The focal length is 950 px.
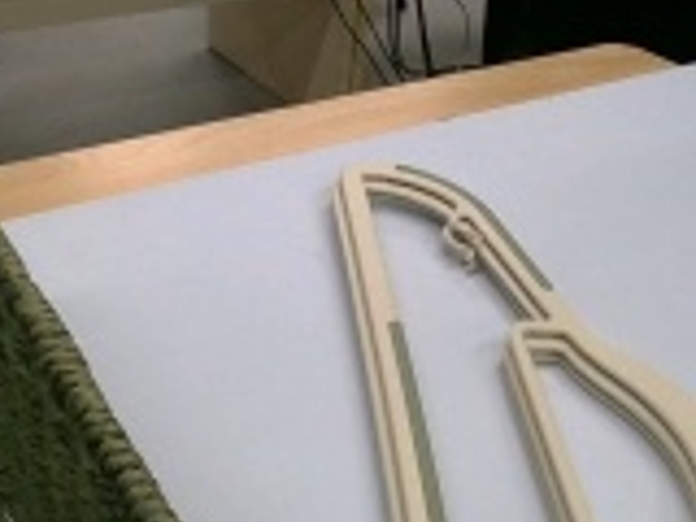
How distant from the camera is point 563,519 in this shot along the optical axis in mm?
327

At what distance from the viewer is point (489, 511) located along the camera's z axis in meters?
0.330

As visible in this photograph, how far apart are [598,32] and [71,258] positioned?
124.5 centimetres

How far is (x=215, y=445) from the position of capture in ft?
1.121

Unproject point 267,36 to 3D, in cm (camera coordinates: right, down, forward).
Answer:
(-17.7, -48.5, 203.7)

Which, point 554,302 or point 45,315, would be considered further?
point 554,302

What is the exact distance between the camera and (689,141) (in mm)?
602

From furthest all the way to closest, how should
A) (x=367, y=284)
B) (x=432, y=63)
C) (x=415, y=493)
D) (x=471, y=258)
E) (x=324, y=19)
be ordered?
(x=432, y=63), (x=324, y=19), (x=471, y=258), (x=367, y=284), (x=415, y=493)

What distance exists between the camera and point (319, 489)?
0.329 meters

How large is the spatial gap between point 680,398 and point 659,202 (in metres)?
0.180

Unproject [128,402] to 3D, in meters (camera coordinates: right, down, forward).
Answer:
(-0.084, 0.054, 0.358)

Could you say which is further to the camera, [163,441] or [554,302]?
[554,302]

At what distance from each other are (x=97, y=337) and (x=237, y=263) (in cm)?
8.2

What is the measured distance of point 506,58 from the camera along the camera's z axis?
1.615 metres

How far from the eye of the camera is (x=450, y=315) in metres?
0.424

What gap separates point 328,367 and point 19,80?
1.857 m

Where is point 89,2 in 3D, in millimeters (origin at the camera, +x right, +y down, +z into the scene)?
(-421, -420, 1507)

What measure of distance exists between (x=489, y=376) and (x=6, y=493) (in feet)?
0.634

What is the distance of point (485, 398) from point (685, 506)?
8.3 cm

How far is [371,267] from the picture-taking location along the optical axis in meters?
0.432

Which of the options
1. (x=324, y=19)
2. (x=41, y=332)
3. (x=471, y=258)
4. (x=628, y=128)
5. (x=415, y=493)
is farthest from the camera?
(x=324, y=19)

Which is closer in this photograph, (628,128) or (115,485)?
(115,485)

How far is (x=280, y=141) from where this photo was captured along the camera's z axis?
0.595 m
